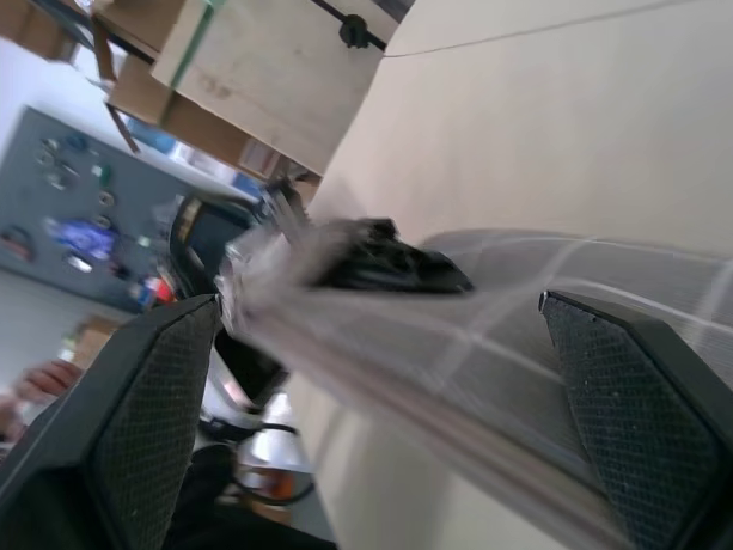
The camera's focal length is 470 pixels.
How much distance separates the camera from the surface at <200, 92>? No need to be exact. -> 111 cm
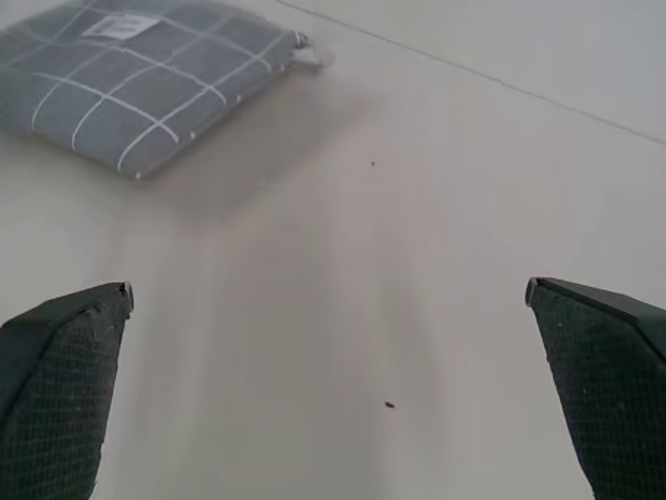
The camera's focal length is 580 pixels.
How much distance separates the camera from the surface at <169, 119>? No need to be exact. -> 28 cm
